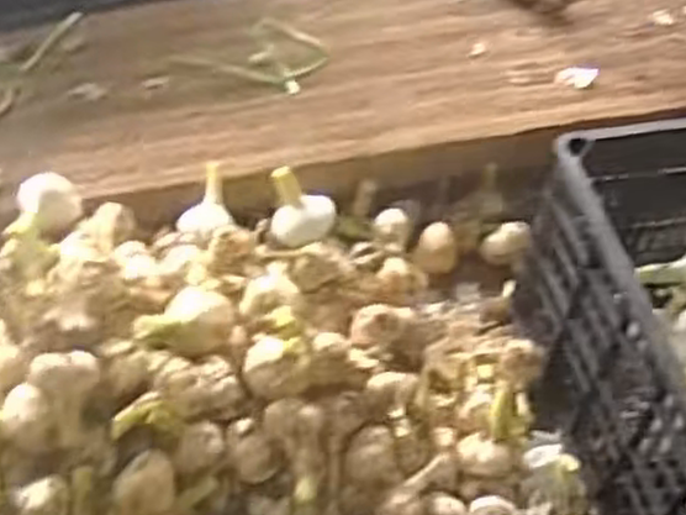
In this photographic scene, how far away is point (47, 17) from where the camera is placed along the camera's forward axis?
3.922ft

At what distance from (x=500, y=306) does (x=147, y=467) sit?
1.526 ft

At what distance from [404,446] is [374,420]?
0.120 feet

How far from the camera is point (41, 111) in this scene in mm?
1059

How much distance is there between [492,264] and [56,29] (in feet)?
2.085

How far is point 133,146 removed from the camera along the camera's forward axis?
101.6 centimetres

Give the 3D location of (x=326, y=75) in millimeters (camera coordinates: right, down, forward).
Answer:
(-22, -218, 1127)

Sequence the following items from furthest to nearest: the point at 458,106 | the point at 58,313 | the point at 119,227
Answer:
the point at 458,106 → the point at 119,227 → the point at 58,313

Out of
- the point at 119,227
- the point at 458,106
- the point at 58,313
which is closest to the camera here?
the point at 58,313

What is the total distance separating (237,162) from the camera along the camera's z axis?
3.307 feet

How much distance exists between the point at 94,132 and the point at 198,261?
0.265 m

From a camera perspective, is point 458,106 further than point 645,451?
Yes

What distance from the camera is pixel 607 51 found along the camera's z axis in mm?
1145

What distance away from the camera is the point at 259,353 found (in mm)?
758

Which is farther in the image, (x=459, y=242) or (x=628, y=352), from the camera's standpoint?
(x=459, y=242)

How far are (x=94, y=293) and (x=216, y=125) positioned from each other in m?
0.367

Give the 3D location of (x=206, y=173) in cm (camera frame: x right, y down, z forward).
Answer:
(-15.0, -8.9, 99.2)

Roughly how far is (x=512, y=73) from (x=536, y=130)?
96mm

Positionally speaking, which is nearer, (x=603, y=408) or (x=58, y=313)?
(x=58, y=313)

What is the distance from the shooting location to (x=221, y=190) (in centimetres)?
98.4

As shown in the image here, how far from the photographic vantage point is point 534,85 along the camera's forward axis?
3.608 ft

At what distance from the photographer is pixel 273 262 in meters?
0.917

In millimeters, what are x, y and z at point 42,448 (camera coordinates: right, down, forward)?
(-245, 156, 709)
